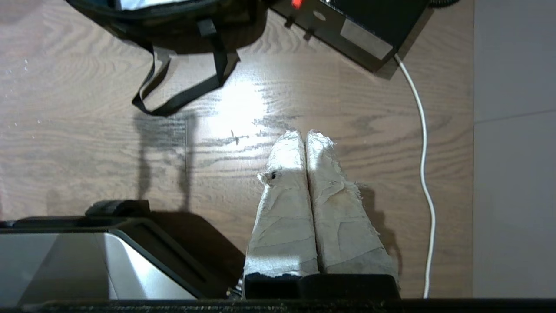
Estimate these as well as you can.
spatial distance the spot at (x=449, y=145) to the spot at (x=179, y=27) (centimetres)	57.1
the spot at (x=393, y=174) to the spot at (x=21, y=229) dist (centimetres)	63.4
measured depth of the spot at (x=449, y=145) (centimetres)	57.1
lens-to-spot at (x=437, y=154) distance (centimetres)	57.3
far object the spot at (x=21, y=229) vs the spot at (x=179, y=27)	spot at (x=179, y=27)
real distance the spot at (x=284, y=41) to the spot at (x=82, y=251) (centimetres)	51.1
